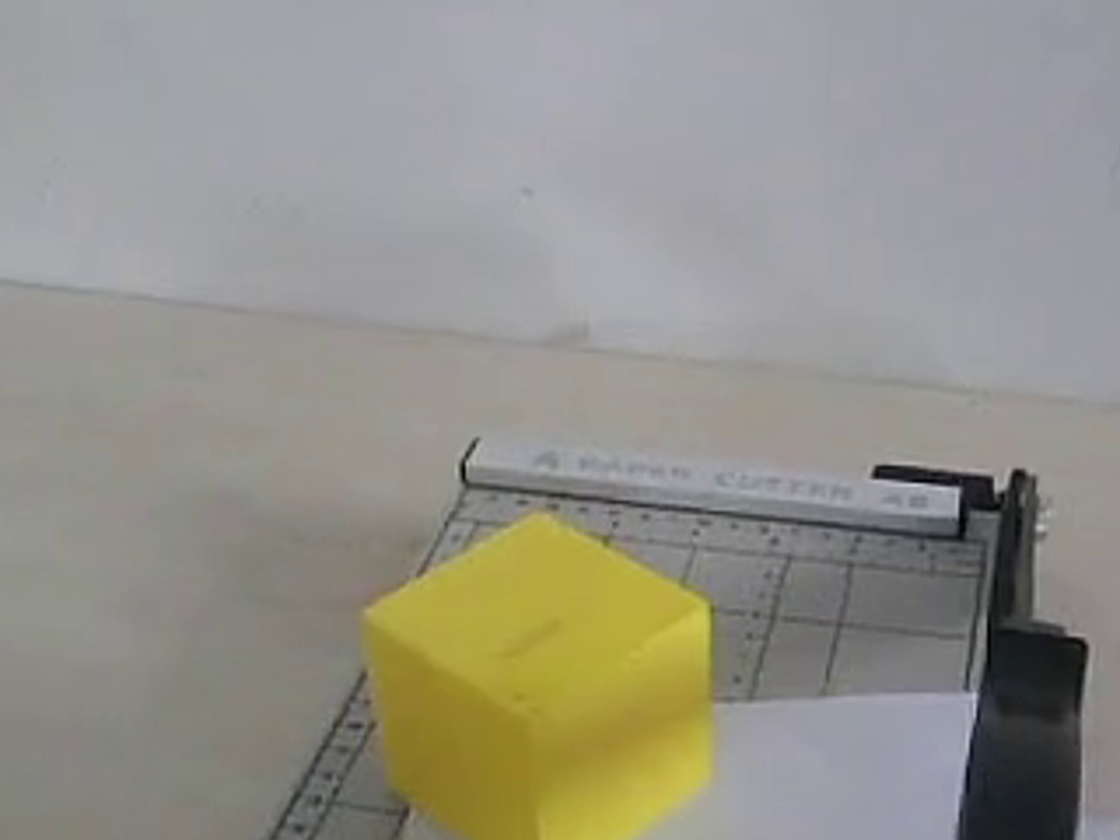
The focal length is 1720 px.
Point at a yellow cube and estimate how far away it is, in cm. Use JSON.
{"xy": [544, 698], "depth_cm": 39.4}
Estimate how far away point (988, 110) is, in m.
0.617
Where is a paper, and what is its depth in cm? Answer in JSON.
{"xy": [841, 824], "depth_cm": 44.5}
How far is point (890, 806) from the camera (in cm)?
44.9
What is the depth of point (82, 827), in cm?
49.8
